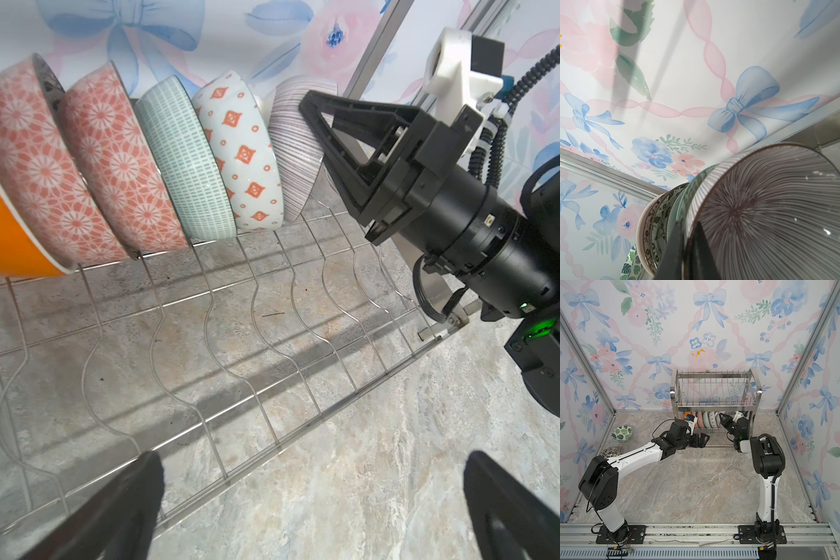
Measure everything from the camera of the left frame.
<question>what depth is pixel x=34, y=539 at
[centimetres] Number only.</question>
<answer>19.9</answer>
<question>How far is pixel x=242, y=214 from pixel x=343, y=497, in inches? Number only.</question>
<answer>9.1</answer>
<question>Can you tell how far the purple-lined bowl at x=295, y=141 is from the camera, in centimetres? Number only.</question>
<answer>22.7</answer>
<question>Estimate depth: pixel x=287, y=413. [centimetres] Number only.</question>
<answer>27.2</answer>
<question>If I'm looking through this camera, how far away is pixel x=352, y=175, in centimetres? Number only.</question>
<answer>19.6</answer>
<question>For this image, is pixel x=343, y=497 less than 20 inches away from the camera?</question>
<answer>yes</answer>
